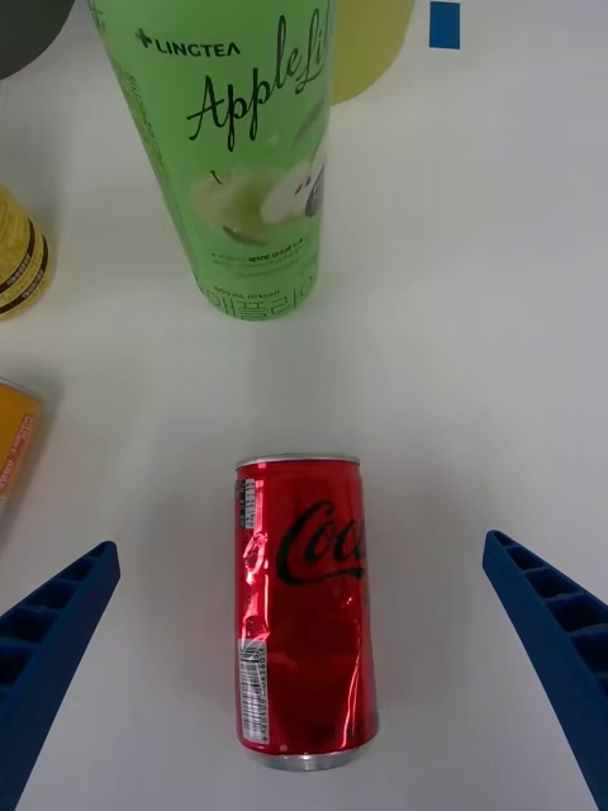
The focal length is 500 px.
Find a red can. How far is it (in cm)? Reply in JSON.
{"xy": [304, 615], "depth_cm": 16.9}
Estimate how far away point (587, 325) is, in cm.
25.6
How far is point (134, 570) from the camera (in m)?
0.222
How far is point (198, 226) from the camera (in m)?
0.178
